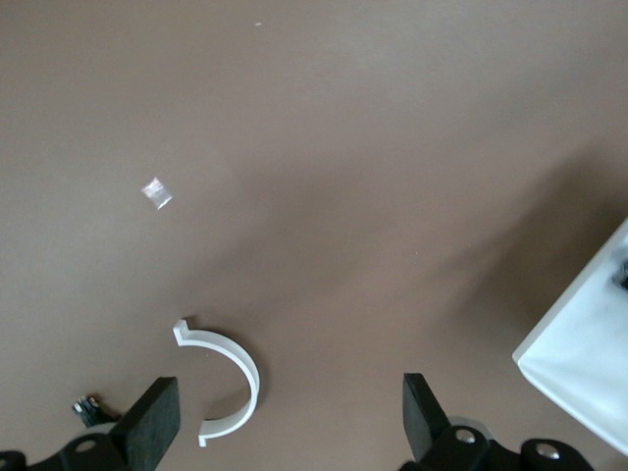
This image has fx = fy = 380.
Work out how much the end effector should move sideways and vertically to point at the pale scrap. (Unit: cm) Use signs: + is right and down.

[-17.8, -9.0]

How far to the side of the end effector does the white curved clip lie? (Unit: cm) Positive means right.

-7.4

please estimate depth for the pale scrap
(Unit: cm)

44.1

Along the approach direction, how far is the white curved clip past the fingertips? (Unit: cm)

32.2

